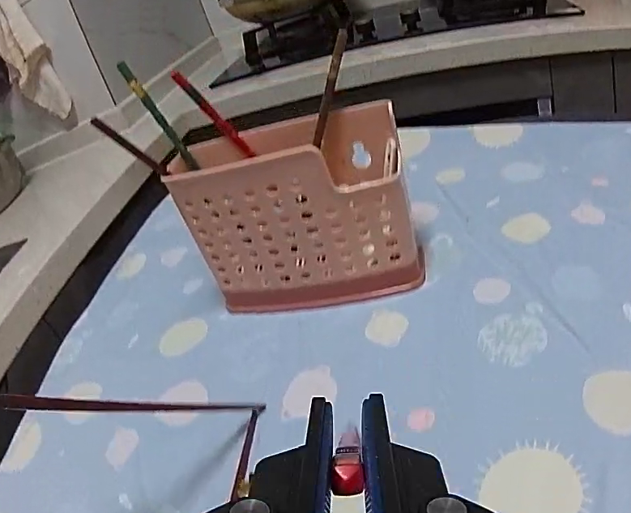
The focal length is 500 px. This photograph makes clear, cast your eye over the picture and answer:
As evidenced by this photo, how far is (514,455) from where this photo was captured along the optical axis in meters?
0.269

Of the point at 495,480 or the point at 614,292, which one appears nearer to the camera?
the point at 495,480

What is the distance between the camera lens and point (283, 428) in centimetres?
34.2

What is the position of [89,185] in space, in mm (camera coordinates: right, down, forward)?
(-370, -120, 760)

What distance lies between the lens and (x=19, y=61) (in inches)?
33.34

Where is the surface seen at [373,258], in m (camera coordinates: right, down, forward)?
(0.047, 0.001, 0.406)

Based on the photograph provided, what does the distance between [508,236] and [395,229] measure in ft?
0.393

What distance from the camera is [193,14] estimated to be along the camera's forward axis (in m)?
1.292

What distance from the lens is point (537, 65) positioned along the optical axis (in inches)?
30.06

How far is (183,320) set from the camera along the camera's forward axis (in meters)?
0.482

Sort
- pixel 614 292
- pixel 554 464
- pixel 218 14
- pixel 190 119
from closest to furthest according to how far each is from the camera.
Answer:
pixel 554 464 → pixel 614 292 → pixel 190 119 → pixel 218 14

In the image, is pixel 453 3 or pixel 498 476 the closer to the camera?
pixel 498 476

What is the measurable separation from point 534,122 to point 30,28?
0.946 metres

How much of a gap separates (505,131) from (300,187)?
0.328m

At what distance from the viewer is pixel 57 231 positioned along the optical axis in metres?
0.642

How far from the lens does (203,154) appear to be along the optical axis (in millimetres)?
435

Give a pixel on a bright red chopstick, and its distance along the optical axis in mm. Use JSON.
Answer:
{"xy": [347, 476], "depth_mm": 110}

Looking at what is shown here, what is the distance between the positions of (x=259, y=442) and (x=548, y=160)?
0.425 meters
